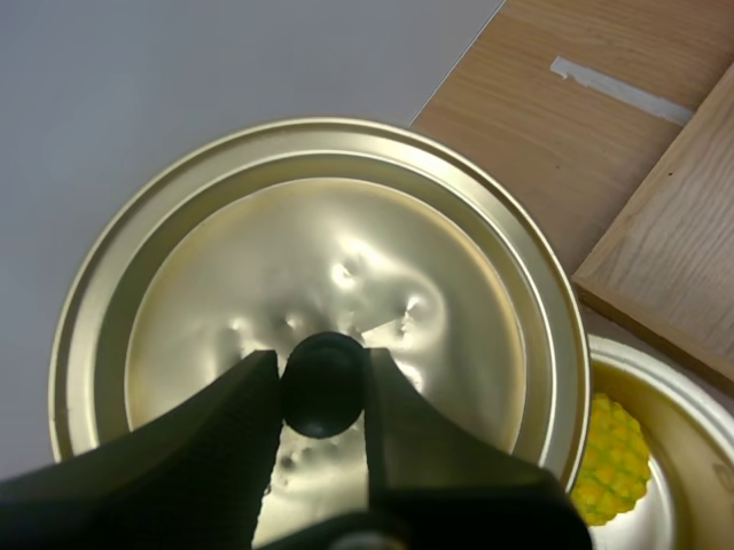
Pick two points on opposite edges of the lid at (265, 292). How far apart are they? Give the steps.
Real size ≈ 15.5 cm
Edges: (76, 282), (577, 310)
Size in the image = √((577 - 76)² + (310 - 282)²) = 502 px
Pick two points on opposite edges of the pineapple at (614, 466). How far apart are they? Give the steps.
Real size ≈ 5.7 cm
Edges: (602, 524), (627, 413)
Size in the image = √((627 - 602)² + (524 - 413)²) = 114 px
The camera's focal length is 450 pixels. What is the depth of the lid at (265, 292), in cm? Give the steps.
Distance from the camera = focal length · real size / size in the image = 450 · 15.5 / 502 = 13.9 cm
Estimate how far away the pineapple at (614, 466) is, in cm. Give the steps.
Distance from the camera = focal length · real size / size in the image = 450 · 5.7 / 114 = 22.5 cm
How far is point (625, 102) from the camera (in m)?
0.28
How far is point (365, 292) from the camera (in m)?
0.15
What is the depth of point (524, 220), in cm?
14.0
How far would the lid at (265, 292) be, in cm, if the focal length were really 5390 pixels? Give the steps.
Distance from the camera = focal length · real size / size in the image = 5390 · 15.5 / 502 = 166.4 cm
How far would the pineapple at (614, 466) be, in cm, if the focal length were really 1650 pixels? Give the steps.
Distance from the camera = focal length · real size / size in the image = 1650 · 5.7 / 114 = 82.5 cm
